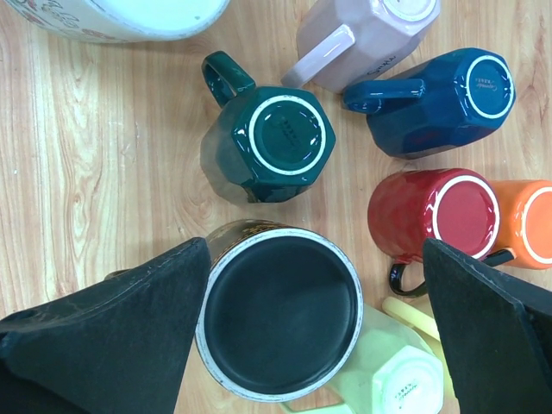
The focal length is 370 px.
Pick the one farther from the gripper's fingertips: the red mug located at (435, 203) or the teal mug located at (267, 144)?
The red mug

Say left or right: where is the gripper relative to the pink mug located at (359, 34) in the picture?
Left

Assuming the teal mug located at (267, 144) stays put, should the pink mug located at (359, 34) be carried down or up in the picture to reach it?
Down

